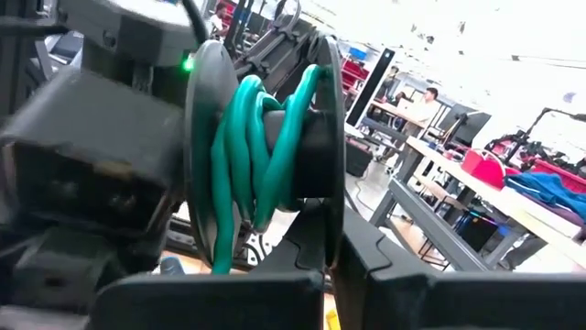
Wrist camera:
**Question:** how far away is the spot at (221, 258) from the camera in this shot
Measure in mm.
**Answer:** 94

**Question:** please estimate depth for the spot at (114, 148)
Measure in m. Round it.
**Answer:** 0.09

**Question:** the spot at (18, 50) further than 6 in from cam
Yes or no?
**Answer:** yes

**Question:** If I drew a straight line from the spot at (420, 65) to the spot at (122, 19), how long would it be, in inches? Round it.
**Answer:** 196

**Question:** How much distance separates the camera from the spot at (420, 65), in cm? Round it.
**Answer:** 446

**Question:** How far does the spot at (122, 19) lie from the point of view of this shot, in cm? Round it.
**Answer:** 13

